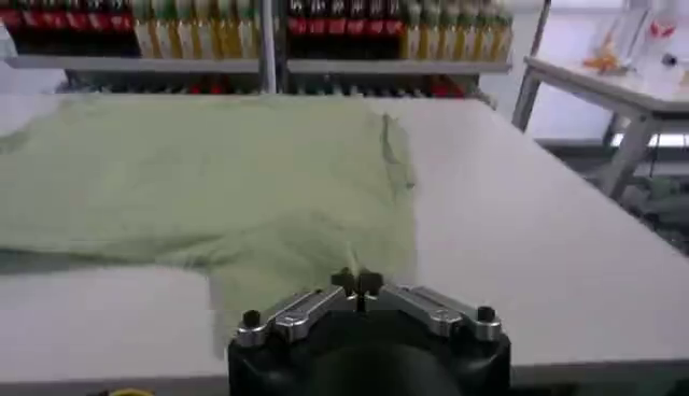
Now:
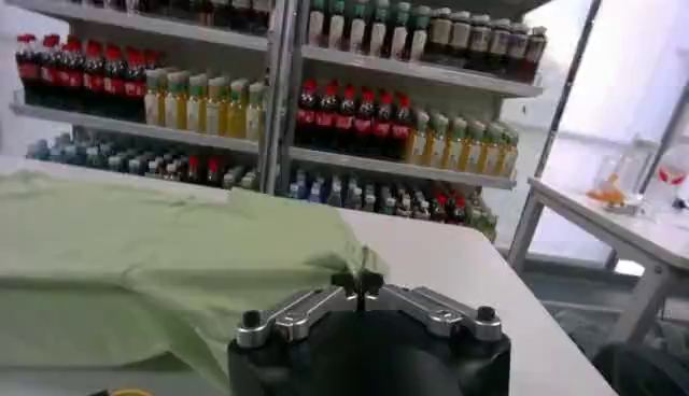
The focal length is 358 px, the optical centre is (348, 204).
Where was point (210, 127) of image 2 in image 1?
[205, 52]
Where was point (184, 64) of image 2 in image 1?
out of view
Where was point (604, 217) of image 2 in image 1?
[598, 81]
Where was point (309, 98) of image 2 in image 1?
[298, 6]
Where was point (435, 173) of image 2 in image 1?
[433, 67]
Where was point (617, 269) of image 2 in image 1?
[611, 143]
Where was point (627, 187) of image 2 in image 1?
[619, 51]
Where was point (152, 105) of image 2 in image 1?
[144, 37]
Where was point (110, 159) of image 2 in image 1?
hidden
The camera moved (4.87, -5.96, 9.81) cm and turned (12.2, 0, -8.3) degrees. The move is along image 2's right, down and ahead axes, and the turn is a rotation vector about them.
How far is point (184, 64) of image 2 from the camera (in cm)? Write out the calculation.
Match in image 1: out of view, so can't triangulate
Depth: about 150.0 cm
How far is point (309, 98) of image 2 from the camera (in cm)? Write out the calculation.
Match in image 1: (298, 6)
Lens distortion: small
Without the rotation = (298, 6) rotated by (-12.2, 0, 8.3) degrees = (324, 92)
Disparity in x = 324 - 309 = 15 px
Pixels from centre = 324 - 348 = -24 px
Depth = (focal length * move right - pixels from centre * move ahead) / disparity = (358 * 4.87 - (-24) * 9.81) / 15 = (1743.46 - (-235.44)) / 15 = 1978.9 / 15 = 131.9 cm
